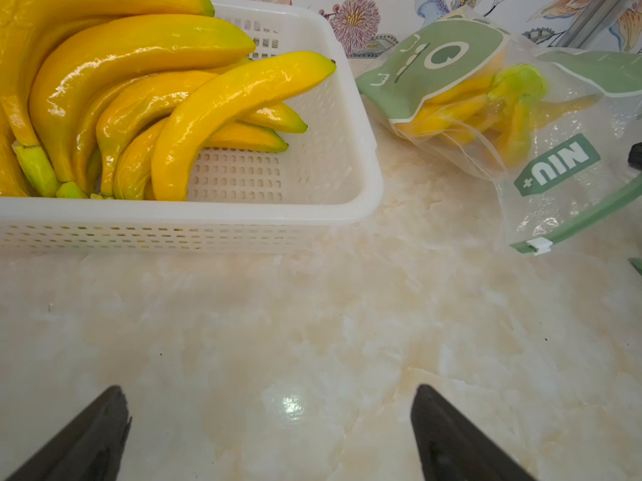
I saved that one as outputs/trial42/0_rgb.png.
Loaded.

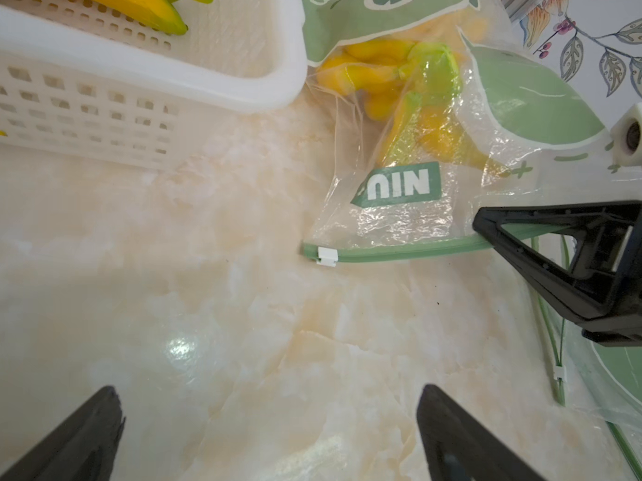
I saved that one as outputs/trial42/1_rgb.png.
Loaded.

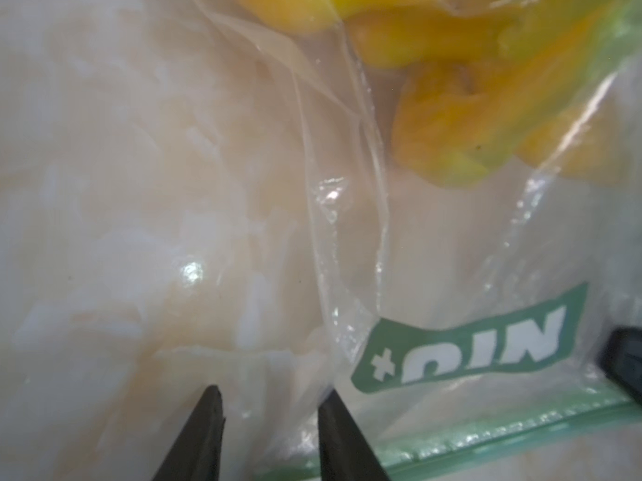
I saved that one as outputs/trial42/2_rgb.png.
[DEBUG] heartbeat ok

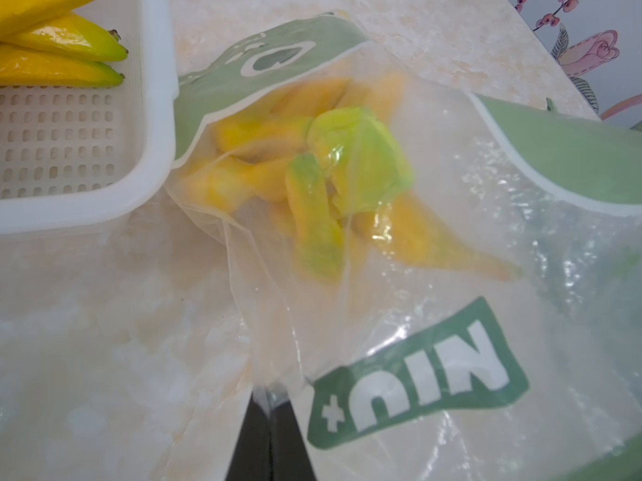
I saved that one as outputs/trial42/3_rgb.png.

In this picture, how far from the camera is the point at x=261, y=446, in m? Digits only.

0.071

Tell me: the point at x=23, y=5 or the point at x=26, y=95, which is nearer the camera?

point at x=23, y=5

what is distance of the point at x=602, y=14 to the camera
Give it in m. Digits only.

0.511

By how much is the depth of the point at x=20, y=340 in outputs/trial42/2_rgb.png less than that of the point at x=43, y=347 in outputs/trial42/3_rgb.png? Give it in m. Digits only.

0.096

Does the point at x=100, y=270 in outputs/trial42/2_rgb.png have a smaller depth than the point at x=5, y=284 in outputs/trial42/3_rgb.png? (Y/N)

Y

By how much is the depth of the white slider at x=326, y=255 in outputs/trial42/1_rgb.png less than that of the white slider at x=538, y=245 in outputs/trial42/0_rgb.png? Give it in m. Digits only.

0.070

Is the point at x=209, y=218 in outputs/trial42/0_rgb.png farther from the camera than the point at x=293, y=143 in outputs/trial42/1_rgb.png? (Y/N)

N

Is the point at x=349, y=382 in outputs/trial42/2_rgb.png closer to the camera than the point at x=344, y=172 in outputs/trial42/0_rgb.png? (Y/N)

Y

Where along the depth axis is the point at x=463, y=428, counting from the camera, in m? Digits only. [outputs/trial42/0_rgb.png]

0.084

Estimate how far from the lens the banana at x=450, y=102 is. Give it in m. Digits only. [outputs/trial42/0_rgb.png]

0.324

